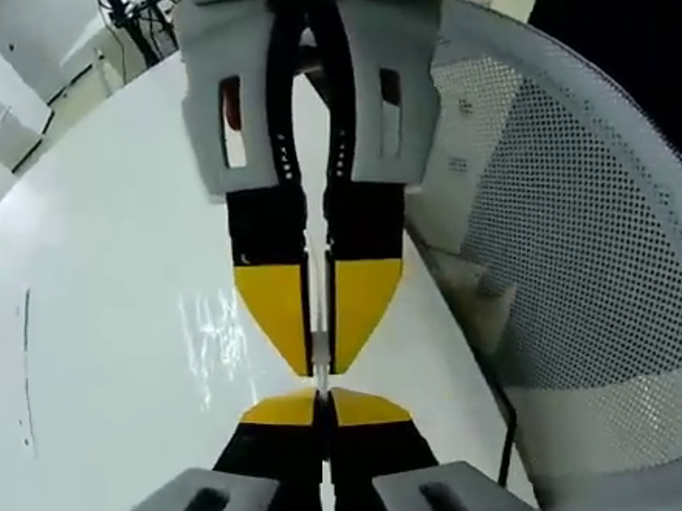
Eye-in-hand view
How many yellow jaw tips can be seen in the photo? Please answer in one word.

Four

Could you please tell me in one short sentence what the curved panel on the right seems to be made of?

It seems to be made of a mesh material with many small holes.

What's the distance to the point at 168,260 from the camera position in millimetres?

Roughly 322 millimeters.

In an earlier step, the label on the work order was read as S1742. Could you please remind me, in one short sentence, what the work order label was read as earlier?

The work order label was read as S1742.

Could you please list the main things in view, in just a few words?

Gripper jaws, white table, grey mesh, cables

